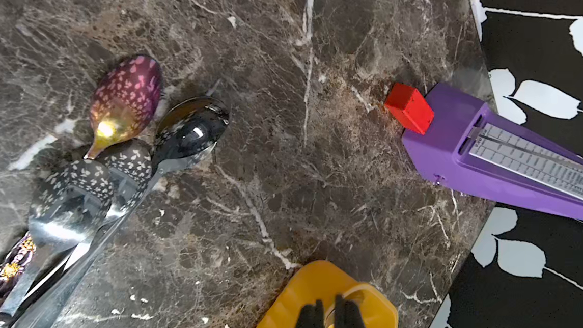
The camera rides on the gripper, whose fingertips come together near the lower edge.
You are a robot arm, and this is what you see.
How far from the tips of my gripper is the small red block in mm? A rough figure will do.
299 millimetres

